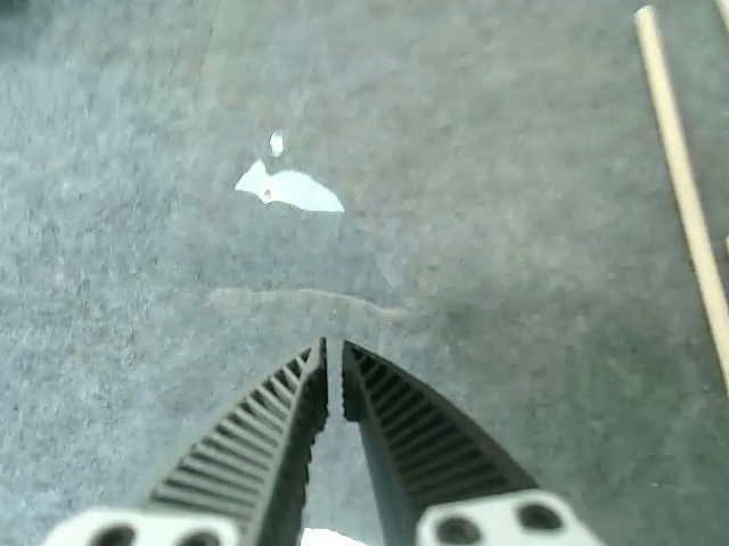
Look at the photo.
| the surface at (149, 225) depth value | 228 mm |
| true distance the surface at (506, 141) to the surface at (660, 107) | 54 mm |
| the surface at (229, 188) depth | 222 mm |
